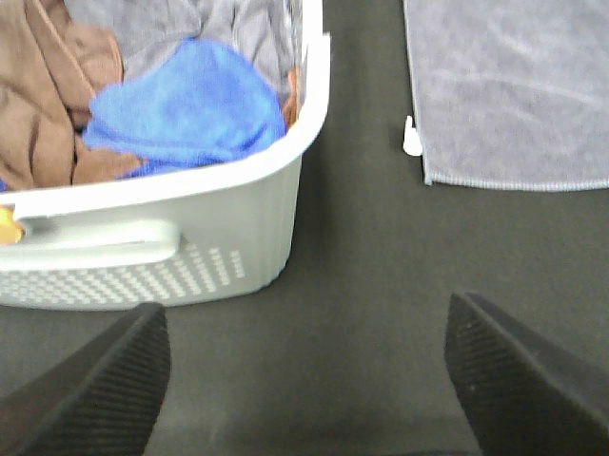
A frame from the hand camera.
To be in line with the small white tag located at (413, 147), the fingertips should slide 10.2 centimetres right.
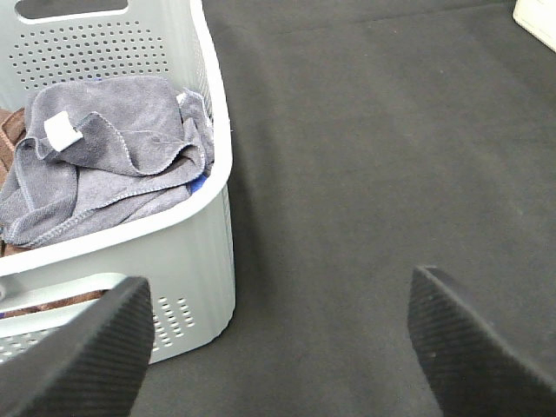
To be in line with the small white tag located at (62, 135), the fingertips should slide 18.0 centimetres left.
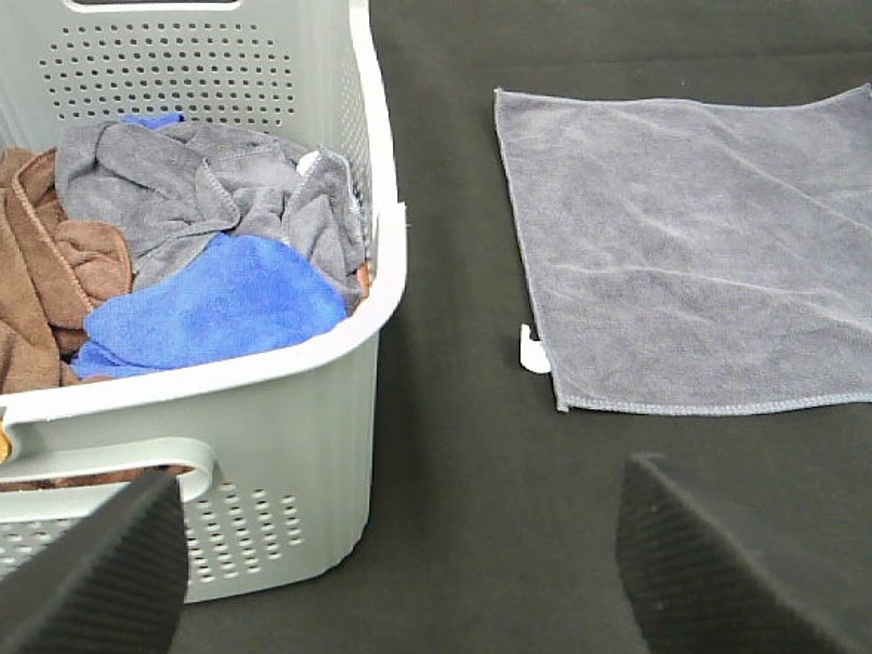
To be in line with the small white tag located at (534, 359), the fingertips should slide 9.2 centimetres right.
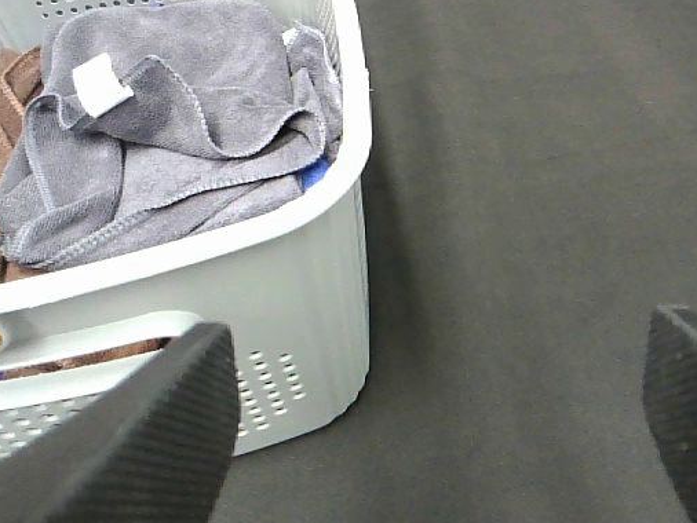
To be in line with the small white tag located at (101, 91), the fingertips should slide 17.7 centimetres left.
